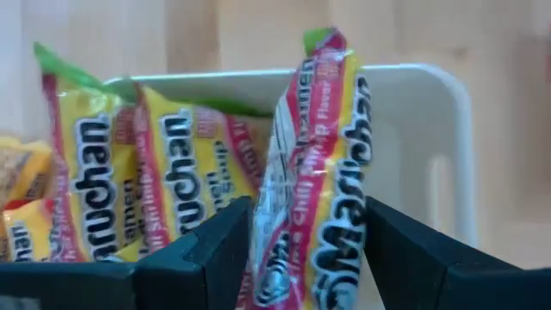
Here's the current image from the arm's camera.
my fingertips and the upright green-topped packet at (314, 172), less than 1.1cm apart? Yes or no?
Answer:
no
